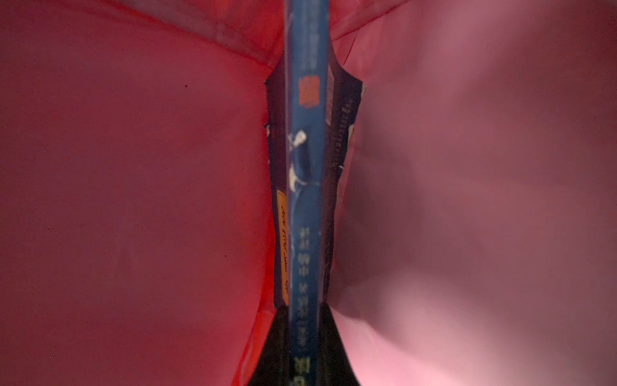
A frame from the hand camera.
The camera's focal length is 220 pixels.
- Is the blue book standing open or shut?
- It's shut, with its spine facing the camera.
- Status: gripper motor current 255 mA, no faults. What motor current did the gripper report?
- 255 mA
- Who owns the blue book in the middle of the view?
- Can't tell from the photo.
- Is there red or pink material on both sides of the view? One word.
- Yes
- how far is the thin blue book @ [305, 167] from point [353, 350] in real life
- About 128mm
